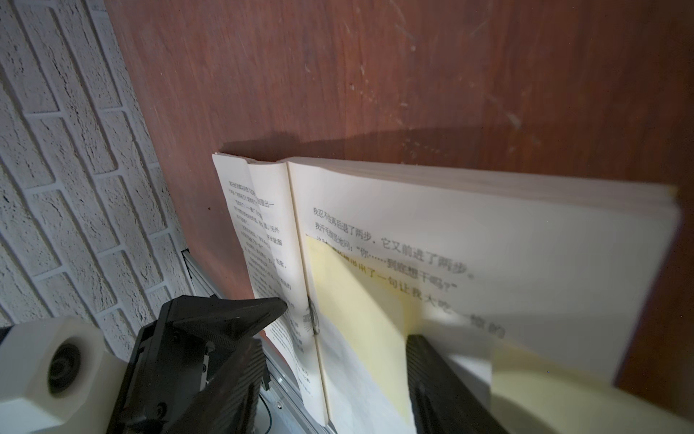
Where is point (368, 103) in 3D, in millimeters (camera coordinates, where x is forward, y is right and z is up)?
(102, 14, 43)

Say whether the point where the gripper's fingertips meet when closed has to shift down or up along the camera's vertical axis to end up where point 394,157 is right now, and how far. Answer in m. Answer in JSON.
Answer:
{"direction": "up", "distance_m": 0.072}

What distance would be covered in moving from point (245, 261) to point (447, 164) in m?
0.23

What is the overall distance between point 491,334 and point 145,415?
18.3 centimetres

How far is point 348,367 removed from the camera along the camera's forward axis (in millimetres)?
160

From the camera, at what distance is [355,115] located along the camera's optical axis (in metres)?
0.11

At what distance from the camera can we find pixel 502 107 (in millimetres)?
71

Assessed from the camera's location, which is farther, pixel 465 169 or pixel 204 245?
pixel 204 245

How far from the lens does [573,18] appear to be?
0.185ft

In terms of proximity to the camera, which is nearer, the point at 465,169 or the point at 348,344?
the point at 465,169

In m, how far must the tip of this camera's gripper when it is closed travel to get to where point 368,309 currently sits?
0.03

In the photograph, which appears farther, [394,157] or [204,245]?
[204,245]

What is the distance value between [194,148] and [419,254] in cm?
30.2

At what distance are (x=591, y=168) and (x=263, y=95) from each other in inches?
6.16

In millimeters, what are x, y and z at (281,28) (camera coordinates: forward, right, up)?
(126, -28, 89)

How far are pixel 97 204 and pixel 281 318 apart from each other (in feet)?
1.78

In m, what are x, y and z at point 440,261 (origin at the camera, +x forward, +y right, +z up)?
(0.079, 0.034, -0.015)

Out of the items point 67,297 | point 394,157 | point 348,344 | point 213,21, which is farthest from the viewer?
point 67,297

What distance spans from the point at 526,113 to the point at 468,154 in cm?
1.8

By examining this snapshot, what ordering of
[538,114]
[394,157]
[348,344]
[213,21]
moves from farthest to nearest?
[213,21], [348,344], [394,157], [538,114]

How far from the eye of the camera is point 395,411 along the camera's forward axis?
0.14 m

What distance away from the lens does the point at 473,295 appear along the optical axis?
0.07 m

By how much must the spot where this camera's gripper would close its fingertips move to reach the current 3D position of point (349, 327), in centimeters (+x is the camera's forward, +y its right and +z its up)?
(4.4, 0.7, -1.0)

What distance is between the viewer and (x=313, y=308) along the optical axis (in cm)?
17.1

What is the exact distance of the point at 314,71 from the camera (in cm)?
11.8

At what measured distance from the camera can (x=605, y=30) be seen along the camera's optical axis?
0.05 meters

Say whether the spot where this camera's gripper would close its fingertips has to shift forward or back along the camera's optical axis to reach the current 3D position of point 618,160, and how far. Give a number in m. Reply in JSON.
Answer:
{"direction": "back", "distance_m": 0.037}
